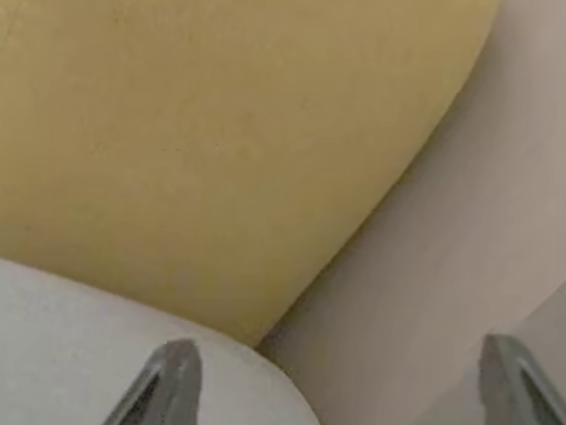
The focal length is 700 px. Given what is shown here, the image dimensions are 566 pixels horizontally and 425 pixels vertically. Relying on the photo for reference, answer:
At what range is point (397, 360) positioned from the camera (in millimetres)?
523

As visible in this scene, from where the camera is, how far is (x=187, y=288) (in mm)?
538

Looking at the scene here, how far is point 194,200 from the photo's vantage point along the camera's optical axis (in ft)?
1.616

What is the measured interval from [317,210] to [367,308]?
0.111 metres

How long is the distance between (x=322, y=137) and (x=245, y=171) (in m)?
0.057

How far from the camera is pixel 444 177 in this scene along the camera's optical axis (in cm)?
54.7

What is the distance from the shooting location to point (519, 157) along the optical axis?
19.34 inches

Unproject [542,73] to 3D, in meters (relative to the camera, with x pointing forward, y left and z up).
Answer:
(0.501, -0.187, 0.099)

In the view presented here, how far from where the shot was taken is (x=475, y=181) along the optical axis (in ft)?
1.706

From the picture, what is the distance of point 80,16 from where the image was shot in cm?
42.7

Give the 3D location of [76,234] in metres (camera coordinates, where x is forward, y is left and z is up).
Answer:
(0.501, 0.141, -0.016)

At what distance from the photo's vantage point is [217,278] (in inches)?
21.14

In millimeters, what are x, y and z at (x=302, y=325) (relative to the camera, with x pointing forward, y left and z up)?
(638, -20, -103)

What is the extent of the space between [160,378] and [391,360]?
0.446 meters

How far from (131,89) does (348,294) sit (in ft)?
0.848

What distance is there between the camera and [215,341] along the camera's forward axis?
0.527 m

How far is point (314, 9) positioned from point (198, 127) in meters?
0.104

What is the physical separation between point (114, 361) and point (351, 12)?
0.252 m
